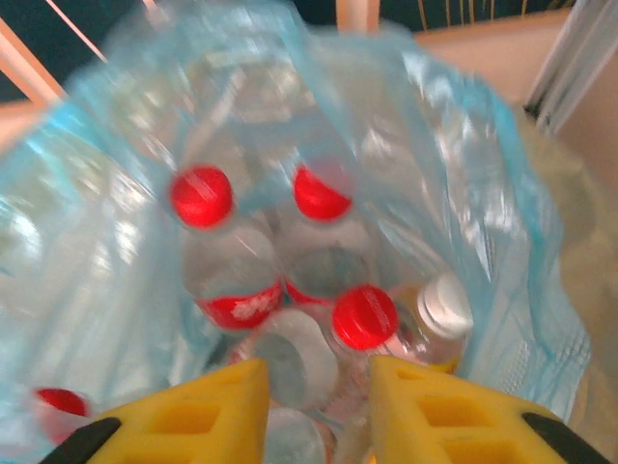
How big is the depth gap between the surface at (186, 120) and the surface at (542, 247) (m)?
0.04

